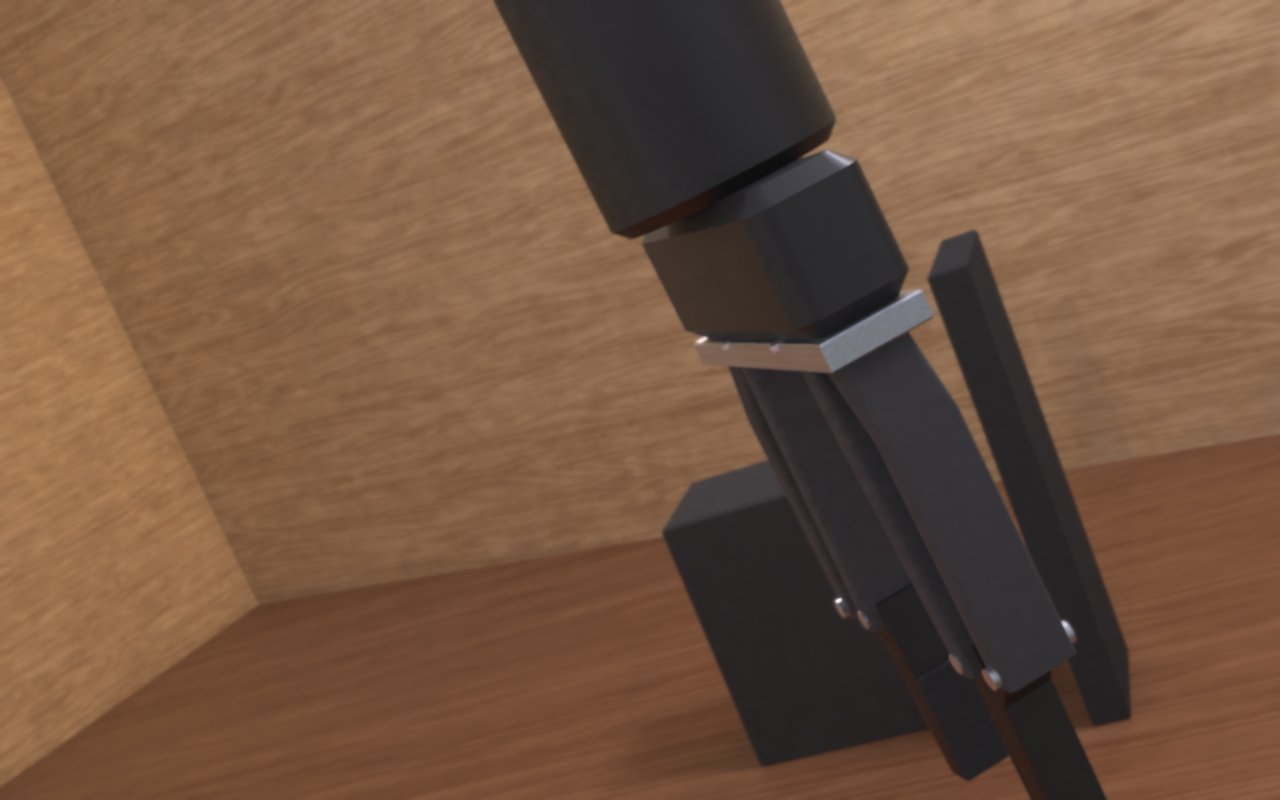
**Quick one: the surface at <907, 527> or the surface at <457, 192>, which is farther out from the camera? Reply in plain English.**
The surface at <457, 192> sits farther back.

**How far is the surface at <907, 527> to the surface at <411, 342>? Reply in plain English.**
approx 10.7 ft

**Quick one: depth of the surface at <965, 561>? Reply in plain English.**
Estimated at 1.0 ft.

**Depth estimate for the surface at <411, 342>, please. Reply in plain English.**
The camera is 11.6 ft from the surface at <411, 342>.

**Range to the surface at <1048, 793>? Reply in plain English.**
About 1.0 ft from the camera.

